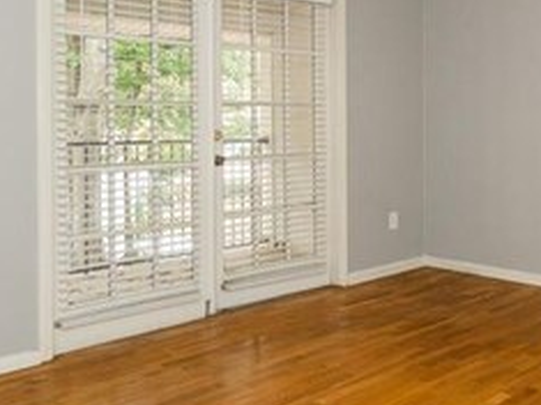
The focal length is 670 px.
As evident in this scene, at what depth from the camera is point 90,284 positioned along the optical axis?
421 cm

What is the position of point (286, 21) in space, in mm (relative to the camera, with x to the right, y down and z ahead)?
(125, -1293, 4779)

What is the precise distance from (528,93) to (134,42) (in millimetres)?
2758

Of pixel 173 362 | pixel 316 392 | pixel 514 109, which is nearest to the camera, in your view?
pixel 316 392

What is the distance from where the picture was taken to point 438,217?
18.2ft

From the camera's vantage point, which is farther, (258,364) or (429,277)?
(429,277)

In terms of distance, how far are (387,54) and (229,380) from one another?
115 inches

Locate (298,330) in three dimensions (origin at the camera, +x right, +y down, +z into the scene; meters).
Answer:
(0.20, 0.76, 4.25)

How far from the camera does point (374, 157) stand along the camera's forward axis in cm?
531

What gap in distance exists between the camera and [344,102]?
5050 mm

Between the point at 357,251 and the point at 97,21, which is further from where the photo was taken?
the point at 357,251

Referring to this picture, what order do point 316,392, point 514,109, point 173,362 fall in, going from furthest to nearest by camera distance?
point 514,109, point 173,362, point 316,392

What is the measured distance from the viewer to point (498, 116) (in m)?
4.98

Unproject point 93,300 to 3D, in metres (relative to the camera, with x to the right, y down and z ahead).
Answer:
(-0.92, 0.52, 4.24)

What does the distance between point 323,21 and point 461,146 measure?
1516mm

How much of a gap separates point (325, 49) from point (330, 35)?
112mm

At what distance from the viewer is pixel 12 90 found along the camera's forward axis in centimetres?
387

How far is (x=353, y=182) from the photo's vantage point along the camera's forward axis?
5210 mm

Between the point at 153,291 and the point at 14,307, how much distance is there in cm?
73

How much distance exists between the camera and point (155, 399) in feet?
11.2

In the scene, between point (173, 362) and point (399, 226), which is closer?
point (173, 362)

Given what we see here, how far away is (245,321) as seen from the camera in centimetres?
453

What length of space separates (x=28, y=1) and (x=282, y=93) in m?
1.66
